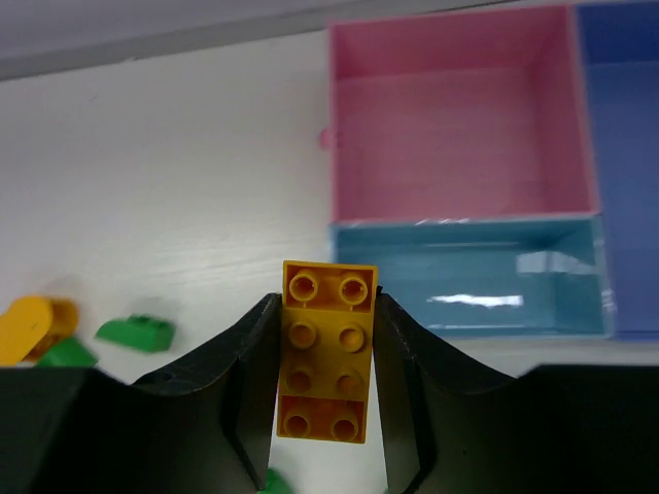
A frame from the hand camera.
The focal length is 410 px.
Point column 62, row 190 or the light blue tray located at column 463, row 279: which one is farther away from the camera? point column 62, row 190
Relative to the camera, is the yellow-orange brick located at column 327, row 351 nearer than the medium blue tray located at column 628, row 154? Yep.
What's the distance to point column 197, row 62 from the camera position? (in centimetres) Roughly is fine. 37
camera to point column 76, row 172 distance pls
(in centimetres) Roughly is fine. 36
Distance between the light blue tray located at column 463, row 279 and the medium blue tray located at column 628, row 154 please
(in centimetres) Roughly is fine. 16
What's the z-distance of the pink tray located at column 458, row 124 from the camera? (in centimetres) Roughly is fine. 33
